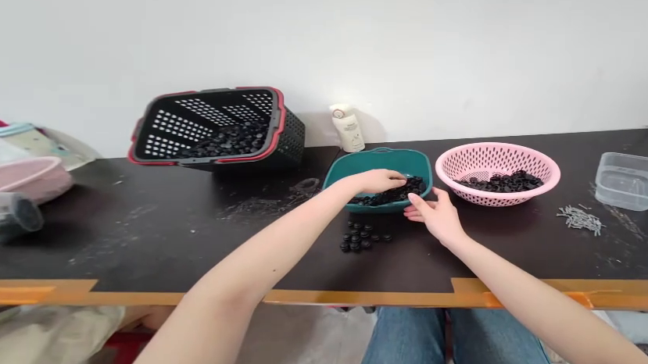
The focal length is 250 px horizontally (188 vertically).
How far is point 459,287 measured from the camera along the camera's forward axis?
32.5 centimetres

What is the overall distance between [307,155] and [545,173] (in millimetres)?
637

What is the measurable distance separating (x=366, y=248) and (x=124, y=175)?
91.5 cm

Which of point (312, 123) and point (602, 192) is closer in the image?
point (602, 192)

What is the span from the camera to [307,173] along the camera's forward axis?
73.3 cm

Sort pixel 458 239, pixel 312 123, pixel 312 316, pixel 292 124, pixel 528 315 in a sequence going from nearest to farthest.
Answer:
pixel 528 315
pixel 458 239
pixel 292 124
pixel 312 123
pixel 312 316

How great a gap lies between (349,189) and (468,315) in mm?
404

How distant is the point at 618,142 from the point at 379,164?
2.477 feet

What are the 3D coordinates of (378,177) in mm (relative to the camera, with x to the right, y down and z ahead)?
(87, -9, 406)

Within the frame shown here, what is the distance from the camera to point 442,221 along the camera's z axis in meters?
0.35

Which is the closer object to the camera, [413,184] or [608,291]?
[608,291]

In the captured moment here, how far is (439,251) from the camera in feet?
1.26

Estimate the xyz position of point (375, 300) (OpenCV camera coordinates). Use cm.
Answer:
(7.5, 23.2, 36.6)

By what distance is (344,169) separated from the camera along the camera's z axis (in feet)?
1.79

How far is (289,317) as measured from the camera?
1.14 m

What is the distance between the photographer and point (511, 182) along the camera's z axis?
16.46 inches

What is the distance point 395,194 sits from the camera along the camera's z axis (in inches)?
19.22

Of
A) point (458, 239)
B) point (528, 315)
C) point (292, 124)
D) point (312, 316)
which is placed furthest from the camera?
point (312, 316)

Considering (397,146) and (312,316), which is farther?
(312,316)

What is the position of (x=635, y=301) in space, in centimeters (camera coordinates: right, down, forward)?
(39.9, 21.5, 22.4)

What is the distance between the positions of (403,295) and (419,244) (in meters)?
0.11

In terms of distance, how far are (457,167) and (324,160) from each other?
0.40 metres

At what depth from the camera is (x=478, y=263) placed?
0.31 metres
